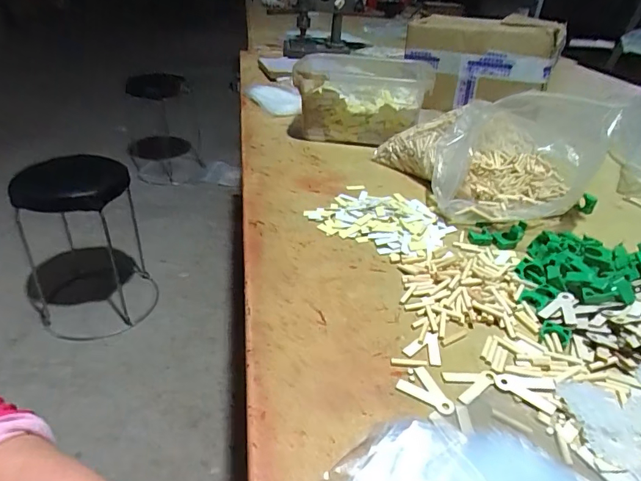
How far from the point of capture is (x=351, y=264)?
487mm

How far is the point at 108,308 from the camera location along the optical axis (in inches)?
53.73

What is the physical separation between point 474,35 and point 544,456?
0.799 metres

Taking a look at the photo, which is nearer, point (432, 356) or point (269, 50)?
point (432, 356)

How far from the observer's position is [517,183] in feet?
2.087

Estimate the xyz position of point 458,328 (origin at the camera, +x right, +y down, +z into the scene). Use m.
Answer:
(0.128, 0.082, 0.409)

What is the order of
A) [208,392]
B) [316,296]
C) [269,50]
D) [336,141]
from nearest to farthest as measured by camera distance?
[316,296] → [336,141] → [208,392] → [269,50]

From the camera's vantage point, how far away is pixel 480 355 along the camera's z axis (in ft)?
1.254

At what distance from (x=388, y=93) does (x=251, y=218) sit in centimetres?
37.1

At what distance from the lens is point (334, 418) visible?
32.6cm

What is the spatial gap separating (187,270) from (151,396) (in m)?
0.494

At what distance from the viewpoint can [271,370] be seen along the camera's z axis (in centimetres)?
35.5

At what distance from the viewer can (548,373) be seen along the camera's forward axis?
366 mm

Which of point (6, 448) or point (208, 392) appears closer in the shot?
point (6, 448)

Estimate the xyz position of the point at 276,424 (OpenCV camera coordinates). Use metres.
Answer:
(-0.032, 0.132, 0.316)

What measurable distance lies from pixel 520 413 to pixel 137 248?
1507mm

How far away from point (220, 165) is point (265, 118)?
1220 millimetres

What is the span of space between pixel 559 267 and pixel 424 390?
0.233 m

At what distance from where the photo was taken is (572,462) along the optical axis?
304 millimetres

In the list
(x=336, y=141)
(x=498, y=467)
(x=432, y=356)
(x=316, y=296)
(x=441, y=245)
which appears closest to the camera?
(x=498, y=467)

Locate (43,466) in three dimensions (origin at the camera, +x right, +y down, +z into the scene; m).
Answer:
(-0.141, 0.115, 0.225)

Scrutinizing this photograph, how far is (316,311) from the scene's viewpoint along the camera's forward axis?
1.371ft

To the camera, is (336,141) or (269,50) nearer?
(336,141)
